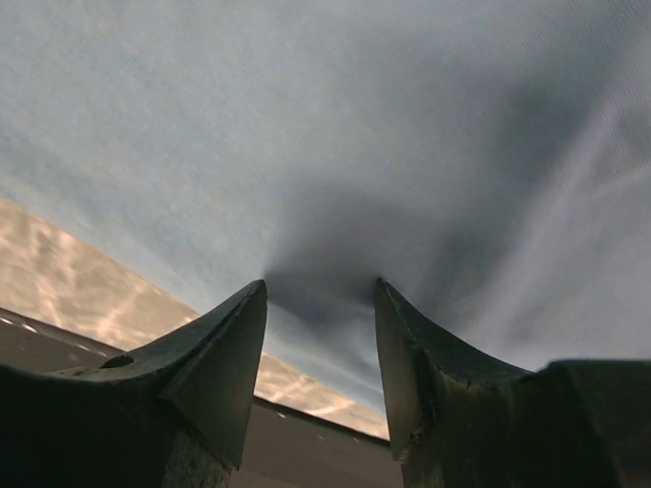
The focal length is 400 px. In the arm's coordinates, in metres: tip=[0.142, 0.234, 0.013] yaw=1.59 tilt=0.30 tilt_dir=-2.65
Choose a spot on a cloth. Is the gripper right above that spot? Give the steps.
Cloth: pixel (451, 149)
Where the gripper would land: (321, 284)
Offset right in the image ≈ 0.040 m
Offset up in the image ≈ 0.055 m
Image right, in the arm's axes = (cos(yaw), sin(yaw)) = (cos(1.59), sin(1.59)) = (-0.019, 1.000)
Image up, in the arm's axes = (-sin(yaw), cos(yaw)) = (-1.000, -0.019)
Move = offset right × image right + offset up × image up = 0.040 × (-0.019, 1.000) + 0.055 × (-1.000, -0.019) = (-0.056, 0.039) m
New position = tip + move = (0.142, 0.234) + (-0.056, 0.039) = (0.086, 0.273) m
Length of the move = √((-0.056)² + 0.039²) = 0.068 m
Lined up (within 0.02 m)? 0.068 ≥ 0.02, so no
